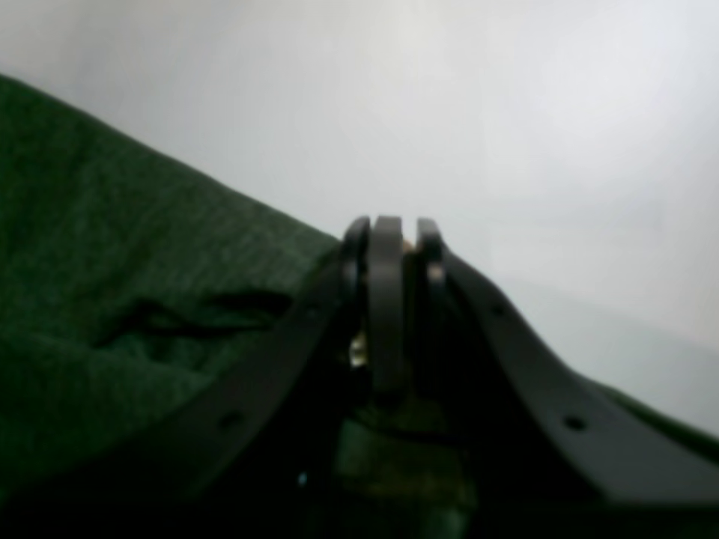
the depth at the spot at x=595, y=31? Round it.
roughly 11 centimeters
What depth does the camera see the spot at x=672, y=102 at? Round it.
roughly 11 centimeters
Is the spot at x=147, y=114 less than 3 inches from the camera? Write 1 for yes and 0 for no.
0
